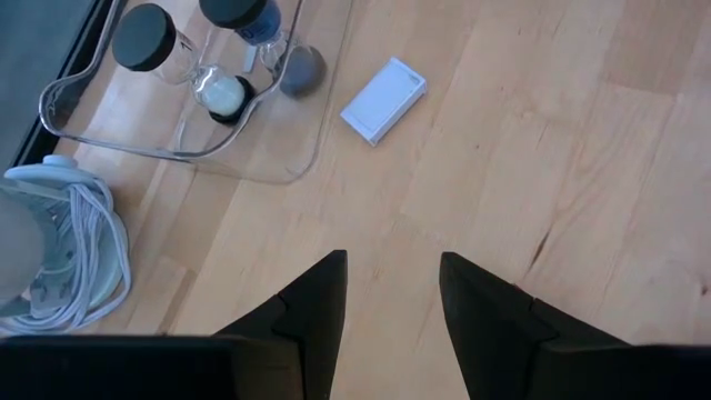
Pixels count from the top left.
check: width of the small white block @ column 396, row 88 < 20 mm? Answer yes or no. no
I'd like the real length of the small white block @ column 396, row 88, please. Around 62 mm, longest side.
